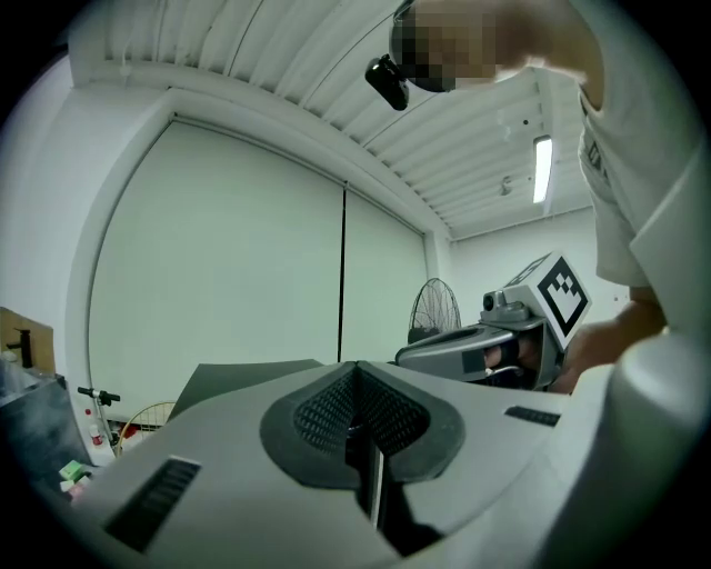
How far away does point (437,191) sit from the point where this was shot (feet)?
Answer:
6.9
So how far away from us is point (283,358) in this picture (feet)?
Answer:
3.4
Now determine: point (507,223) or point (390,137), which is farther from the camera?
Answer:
point (507,223)
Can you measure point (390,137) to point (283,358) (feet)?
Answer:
7.2
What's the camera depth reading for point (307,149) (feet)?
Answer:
3.9
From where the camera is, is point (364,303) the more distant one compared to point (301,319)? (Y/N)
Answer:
Y
